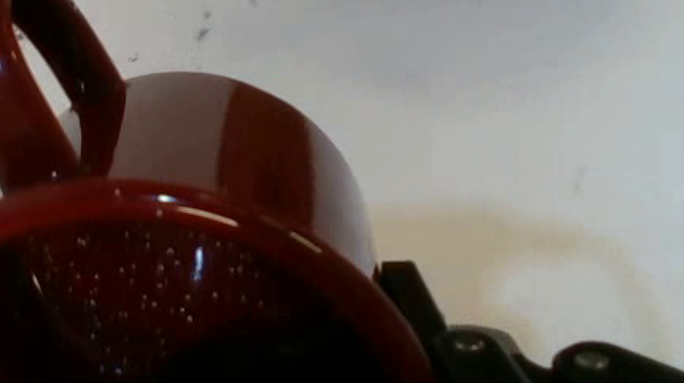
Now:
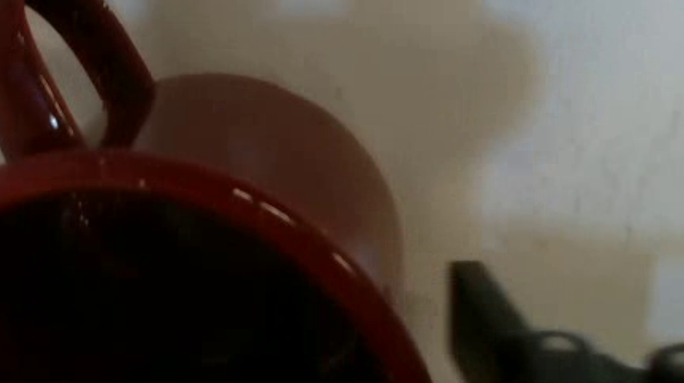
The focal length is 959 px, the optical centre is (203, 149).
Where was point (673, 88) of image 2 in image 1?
[492, 213]
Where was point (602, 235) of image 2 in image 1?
[450, 289]
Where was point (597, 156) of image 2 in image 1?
[450, 243]
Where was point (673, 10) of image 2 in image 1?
[494, 172]
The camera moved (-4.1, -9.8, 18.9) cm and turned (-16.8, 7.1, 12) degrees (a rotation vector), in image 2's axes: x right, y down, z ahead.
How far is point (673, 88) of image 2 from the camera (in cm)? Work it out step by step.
Match in image 1: (492, 213)
Lens distortion: small
Corrected for the turn = (492, 213) rotated by (16.8, -7.1, -12) degrees = (351, -118)
Disparity in x = 351 - 673 = -322 px
Pixels from centre = 351 - 203 = 148 px
Depth = (focal length × move right - pixels from centre × move ahead) / disparity = (959 × (-4.1) - 148 × 18.9) / (-322) = (-3931.9 - 2797.2) / (-322) = -6729.1 / (-322) = 20.9 cm
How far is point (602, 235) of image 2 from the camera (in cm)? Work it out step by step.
Match in image 1: (450, 289)
Lens distortion: small
Corrected for the turn = (450, 289) rotated by (16.8, -7.1, -12) degrees = (322, -34)
Disparity in x = 322 - 602 = -280 px
Pixels from centre = 322 - 203 = 119 px
Depth = (focal length × move right - pixels from centre × move ahead) / disparity = (959 × (-4.1) - 119 × 18.9) / (-280) = (-3931.9 - 2249.1) / (-280) = -6181 / (-280) = 22.1 cm
